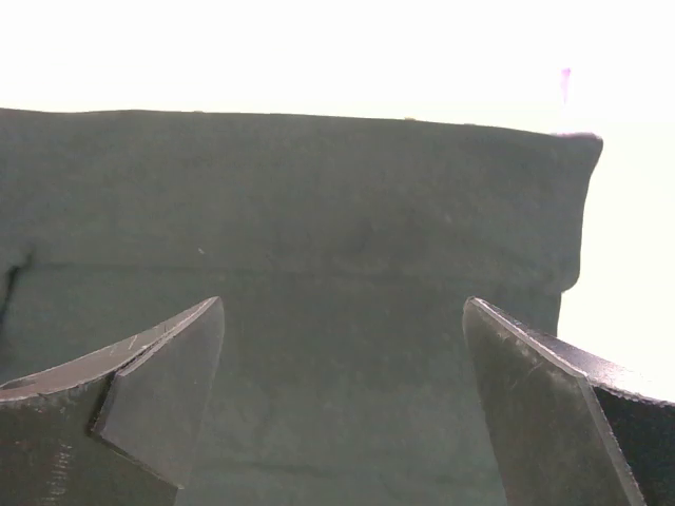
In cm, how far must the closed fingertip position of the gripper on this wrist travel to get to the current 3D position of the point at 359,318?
14.9

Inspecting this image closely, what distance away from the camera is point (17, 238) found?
12.16 inches

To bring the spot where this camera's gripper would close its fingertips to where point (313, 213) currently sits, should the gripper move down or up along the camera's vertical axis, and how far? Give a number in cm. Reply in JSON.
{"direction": "up", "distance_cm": 5.0}

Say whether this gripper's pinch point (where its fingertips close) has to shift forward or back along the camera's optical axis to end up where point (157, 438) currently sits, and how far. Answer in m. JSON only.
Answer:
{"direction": "back", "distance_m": 0.051}

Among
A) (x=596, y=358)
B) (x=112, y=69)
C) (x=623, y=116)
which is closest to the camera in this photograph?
(x=596, y=358)

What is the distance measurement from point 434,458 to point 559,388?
9.90 inches

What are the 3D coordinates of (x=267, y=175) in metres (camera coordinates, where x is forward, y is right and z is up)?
(0.291, -0.055, 0.059)

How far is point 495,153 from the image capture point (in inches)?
10.94

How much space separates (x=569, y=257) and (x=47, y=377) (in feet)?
0.960

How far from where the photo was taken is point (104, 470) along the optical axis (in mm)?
78

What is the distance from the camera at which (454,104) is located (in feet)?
0.907

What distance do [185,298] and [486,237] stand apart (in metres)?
0.220

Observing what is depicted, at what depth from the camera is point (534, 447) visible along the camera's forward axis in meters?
0.095

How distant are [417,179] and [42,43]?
0.927 feet

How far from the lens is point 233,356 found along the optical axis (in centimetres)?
30.5

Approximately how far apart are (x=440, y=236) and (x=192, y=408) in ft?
0.681

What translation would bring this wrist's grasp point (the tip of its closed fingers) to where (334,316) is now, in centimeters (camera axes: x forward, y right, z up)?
(14.8, -0.7, -2.3)

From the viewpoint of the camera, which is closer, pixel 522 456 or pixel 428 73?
pixel 522 456

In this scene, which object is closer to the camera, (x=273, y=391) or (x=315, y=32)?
(x=315, y=32)

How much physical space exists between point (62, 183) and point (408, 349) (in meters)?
0.280

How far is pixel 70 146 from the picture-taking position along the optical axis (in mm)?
298

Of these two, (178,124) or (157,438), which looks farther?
(178,124)

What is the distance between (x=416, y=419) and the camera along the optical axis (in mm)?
301

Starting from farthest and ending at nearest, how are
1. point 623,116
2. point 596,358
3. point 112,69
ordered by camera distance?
point 112,69 > point 623,116 > point 596,358

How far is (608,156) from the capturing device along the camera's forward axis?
27.3cm

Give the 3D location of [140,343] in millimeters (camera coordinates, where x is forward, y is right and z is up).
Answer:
(100, -50, -20)

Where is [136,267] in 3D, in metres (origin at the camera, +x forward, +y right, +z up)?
(0.304, -0.155, -0.006)
